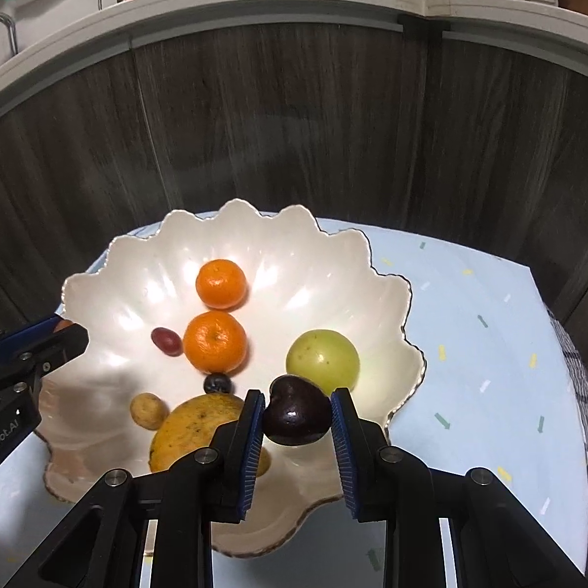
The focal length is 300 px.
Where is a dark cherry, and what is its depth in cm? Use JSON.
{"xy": [297, 417], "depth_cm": 10.6}
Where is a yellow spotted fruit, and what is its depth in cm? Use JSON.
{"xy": [194, 430], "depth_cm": 16.4}
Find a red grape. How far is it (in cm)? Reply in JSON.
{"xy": [167, 341], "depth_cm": 23.0}
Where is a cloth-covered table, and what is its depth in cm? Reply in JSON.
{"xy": [480, 353], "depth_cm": 23.0}
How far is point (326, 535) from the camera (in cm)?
15.4
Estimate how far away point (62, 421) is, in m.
0.160
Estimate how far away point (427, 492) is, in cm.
6.0
